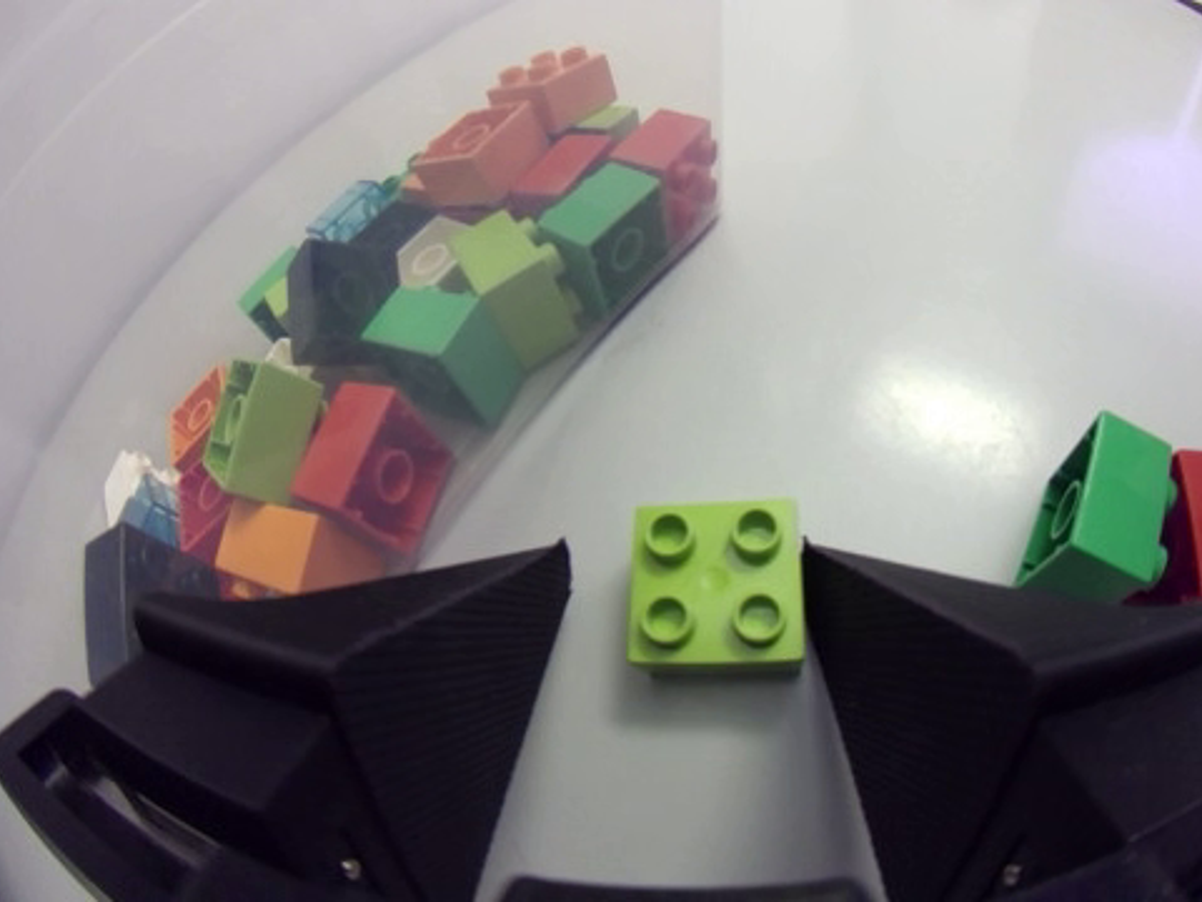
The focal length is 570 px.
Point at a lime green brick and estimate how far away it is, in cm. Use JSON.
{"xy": [717, 585], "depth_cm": 9.9}
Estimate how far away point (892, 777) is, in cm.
6.3
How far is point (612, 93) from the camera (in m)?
0.114
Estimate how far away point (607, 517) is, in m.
0.131
